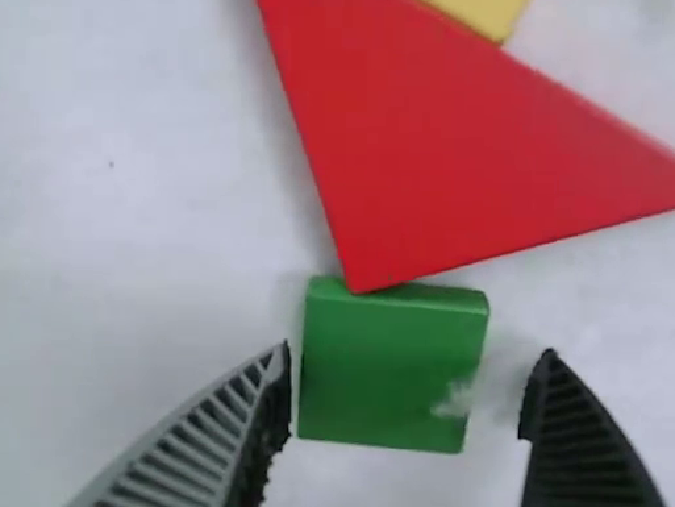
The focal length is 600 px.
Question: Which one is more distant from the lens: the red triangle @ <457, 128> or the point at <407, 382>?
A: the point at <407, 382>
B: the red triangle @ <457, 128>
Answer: A

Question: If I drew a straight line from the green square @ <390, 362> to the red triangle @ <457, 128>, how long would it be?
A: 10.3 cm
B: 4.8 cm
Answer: B

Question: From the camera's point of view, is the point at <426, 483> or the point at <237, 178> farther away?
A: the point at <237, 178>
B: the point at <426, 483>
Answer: B

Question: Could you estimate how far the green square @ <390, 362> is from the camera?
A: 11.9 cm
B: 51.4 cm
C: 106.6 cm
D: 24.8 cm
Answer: A

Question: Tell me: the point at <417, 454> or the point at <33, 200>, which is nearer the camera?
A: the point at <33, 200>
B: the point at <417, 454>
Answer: A

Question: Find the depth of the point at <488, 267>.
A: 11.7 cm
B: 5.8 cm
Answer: A

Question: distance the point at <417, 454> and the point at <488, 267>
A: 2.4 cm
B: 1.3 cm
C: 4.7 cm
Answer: C

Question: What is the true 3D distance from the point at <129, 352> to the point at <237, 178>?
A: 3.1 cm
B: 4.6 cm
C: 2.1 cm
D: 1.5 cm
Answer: B

